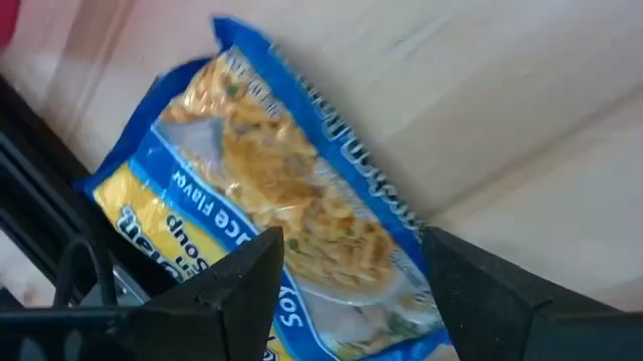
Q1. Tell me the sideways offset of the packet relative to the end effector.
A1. Left: 1.6 in

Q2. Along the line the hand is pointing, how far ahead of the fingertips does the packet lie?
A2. Around 0.6 in

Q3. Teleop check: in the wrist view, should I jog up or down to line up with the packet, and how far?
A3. Up: 0.9 in

